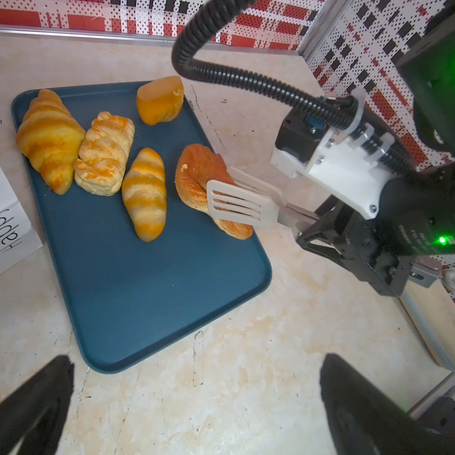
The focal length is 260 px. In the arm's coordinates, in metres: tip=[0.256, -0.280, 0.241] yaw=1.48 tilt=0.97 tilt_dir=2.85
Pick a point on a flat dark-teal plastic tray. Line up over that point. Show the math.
Flat dark-teal plastic tray: at (142, 295)
Going straight down, the gripper lands at: (134, 368)
Gap right in the picture ≈ 0.001 m
Gap up in the picture ≈ 0.076 m
Picture right, in the arm's axes = (cos(yaw), sin(yaw)) = (cos(1.48), sin(1.48)) = (0.091, 0.996)
Picture up, in the arm's axes = (-sin(yaw), cos(yaw)) = (-0.996, 0.091)
Move = gap right × picture right + gap up × picture up = 0.001 × (0.091, 0.996) + 0.076 × (-0.996, 0.091) = (-0.076, 0.008) m
New position = tip + move = (0.256, -0.280) + (-0.076, 0.008) = (0.180, -0.272) m
Distance to move = √((-0.076)² + 0.008²) = 0.076 m
Lined up already (within 0.02 m)? 0.076 ≥ 0.02, so no
